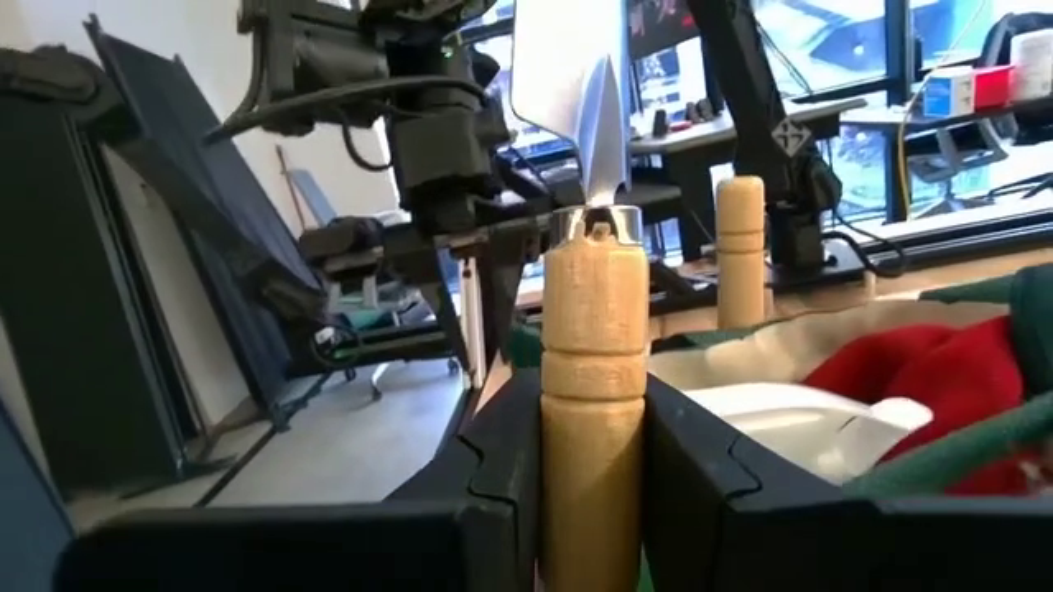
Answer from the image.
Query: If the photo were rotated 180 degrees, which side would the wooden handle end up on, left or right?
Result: left
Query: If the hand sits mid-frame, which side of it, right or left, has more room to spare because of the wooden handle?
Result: left
